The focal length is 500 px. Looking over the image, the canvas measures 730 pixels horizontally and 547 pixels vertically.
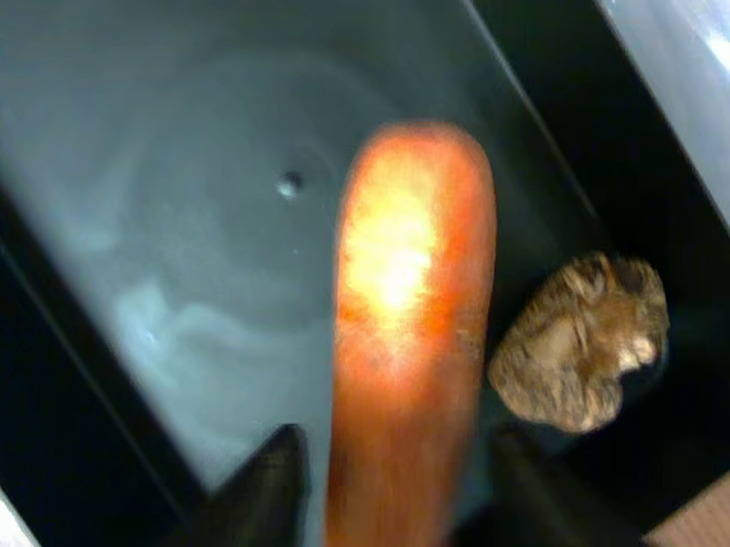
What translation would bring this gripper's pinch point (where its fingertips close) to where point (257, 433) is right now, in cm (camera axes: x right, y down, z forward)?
(-4.0, 1.7, 6.5)

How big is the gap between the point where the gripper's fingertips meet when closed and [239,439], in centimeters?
8.1

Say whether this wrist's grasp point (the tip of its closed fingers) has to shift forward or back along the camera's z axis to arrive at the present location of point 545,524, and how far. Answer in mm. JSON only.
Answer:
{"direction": "back", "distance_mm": 29}

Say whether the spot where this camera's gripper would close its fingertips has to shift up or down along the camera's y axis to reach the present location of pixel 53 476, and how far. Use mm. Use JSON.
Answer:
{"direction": "down", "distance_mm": 19}

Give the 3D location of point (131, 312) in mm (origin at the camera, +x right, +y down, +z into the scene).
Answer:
(-72, 12, 158)

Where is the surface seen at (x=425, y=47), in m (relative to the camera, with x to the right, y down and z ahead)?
(0.021, -0.076, 0.165)

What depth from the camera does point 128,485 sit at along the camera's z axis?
15.0cm

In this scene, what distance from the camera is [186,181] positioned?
0.159 metres

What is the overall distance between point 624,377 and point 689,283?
39 millimetres

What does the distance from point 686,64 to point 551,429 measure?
0.137 meters

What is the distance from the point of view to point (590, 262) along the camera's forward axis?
153mm

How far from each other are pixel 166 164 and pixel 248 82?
0.037 metres

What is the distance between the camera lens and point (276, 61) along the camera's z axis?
162mm

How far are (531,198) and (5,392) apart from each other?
0.165 m

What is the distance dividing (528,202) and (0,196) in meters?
0.167

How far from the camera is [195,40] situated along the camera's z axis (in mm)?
160

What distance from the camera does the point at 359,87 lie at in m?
0.163

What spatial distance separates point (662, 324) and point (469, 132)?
0.089 meters

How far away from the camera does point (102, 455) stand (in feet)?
0.488

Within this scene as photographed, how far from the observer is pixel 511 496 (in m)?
0.082

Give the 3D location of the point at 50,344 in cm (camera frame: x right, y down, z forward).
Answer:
(-9.4, 2.1, 15.3)

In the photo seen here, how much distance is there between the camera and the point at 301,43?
0.163 meters
